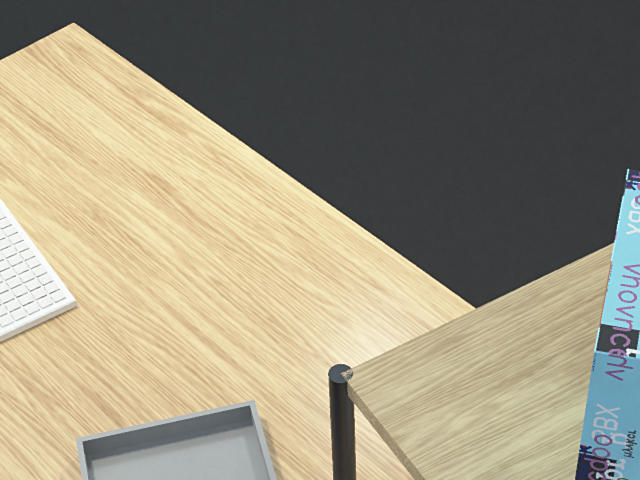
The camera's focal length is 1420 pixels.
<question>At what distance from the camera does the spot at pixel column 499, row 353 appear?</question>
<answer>Roughly 1.12 m.</answer>
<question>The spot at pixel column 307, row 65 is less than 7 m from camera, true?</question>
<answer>Yes.</answer>
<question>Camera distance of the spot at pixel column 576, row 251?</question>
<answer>Roughly 3.12 m.</answer>
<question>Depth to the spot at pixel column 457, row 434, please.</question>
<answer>Roughly 1.06 m.</answer>
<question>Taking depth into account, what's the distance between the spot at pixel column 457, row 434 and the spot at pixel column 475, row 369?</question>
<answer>Roughly 0.07 m.</answer>
